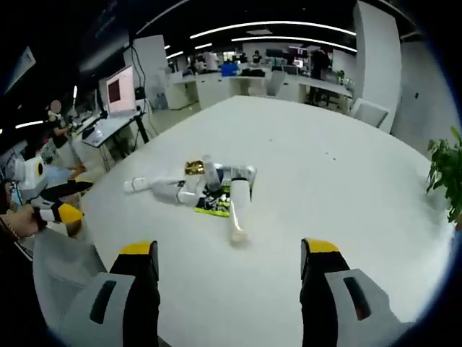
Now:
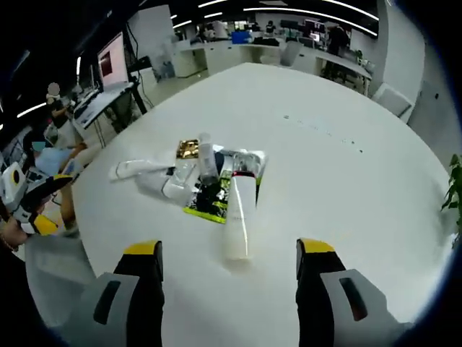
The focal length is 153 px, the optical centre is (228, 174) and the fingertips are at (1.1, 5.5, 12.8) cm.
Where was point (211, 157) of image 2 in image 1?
[214, 170]
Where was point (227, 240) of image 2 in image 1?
[231, 229]
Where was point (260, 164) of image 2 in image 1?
[251, 175]
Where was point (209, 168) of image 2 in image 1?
[213, 178]
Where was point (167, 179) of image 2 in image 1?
[179, 189]
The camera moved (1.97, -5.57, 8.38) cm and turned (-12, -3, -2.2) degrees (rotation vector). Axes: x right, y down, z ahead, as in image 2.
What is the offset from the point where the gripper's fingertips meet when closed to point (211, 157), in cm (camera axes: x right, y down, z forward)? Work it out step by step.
Same point in image 1: (214, 170)
Lens distortion: small
With the camera's turn undone = (214, 170) rotated by (12, 3, 2.2) degrees = (223, 137)
Shift in y = 137 − 157 = -20 px
Pixels from centre = 137 − 174 = -37 px
Depth = (focal length × move down − pixels from centre × move ahead) ÷ shift = (153 × (-5.57) − (-37) × 8.38) ÷ (-20) = (-852.21 − (-310.06)) ÷ (-20) = -542.15 ÷ (-20) = 27.1 cm
Right of the camera = (x − centre x) × depth ÷ focal length = (211 − 228) × 27.1 ÷ 153 = -3.0 cm
Down from the camera = (y − centre y) × depth ÷ focal length = (157 − 174) × 27.1 ÷ 153 = -3.0 cm
Offset = (right, down, depth) − fingertips = (-3.0, -3.0, 27.1) − (1.1, 5.5, 12.8) = (-4.1, -8.5, 14.3) cm
Between the fingers? no
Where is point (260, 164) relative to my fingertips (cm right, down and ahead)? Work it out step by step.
Same point in image 1: (251, 175)
Lens distortion: small
With the camera's turn undone = (251, 175) rotated by (12, 3, 2.2) degrees = (260, 143)
Shift in y = 143 − 164 = -21 px
Pixels from centre = 143 − 174 = -31 px
Depth = (focal length × move down − pixels from centre × move ahead) ÷ shift = (153 × (-5.57) − (-31) × 8.38) ÷ (-21) = (-852.21 − (-259.78)) ÷ (-21) = -592.43 ÷ (-21) = 28.2 cm
Right of the camera ≈ 6.1 cm
Down from the camera ≈ -1.9 cm
Offset = (right, down, depth) − fingertips = (6.1, -1.9, 28.2) − (1.1, 5.5, 12.8) = (5.0, -7.4, 15.4) cm
Between the fingers? no
